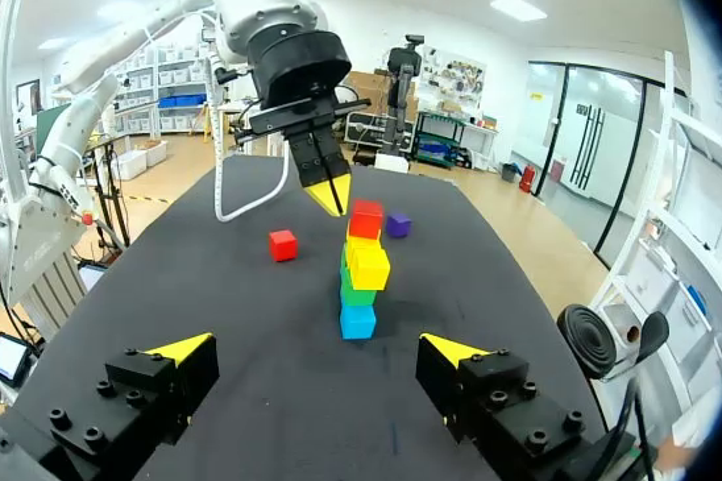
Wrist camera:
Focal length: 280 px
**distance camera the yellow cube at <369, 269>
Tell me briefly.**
The camera is 25.3 cm from the yellow cube at <369, 269>.

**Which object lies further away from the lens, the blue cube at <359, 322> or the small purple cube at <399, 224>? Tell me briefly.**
That would be the small purple cube.

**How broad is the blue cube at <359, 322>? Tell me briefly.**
About 3.5 cm across.

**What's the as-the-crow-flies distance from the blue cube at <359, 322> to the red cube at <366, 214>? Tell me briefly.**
Approximately 10.9 cm.

